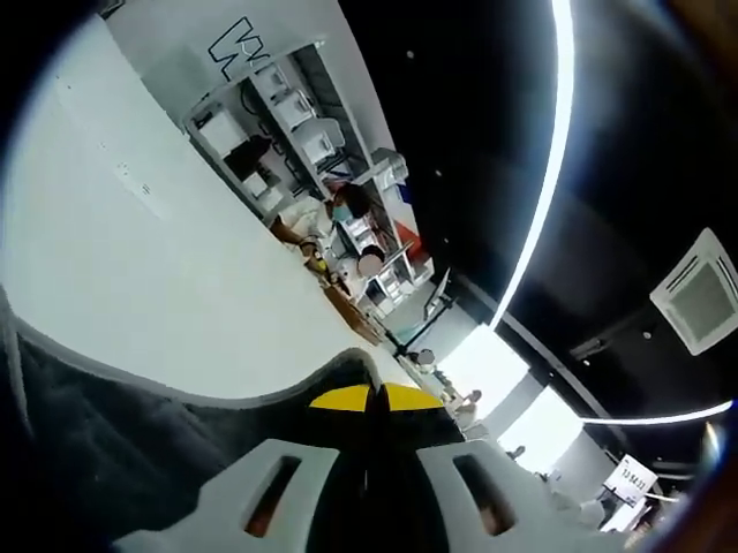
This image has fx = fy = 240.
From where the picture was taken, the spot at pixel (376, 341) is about 1190mm away.
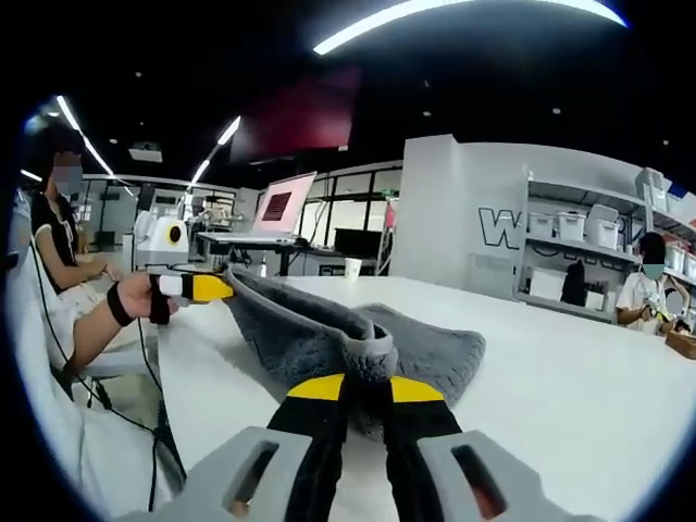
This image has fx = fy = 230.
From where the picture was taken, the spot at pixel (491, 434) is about 137mm away.
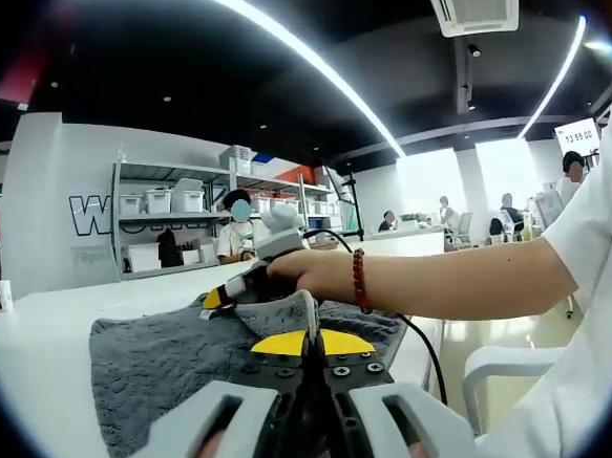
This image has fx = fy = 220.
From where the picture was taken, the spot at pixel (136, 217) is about 1717mm away.
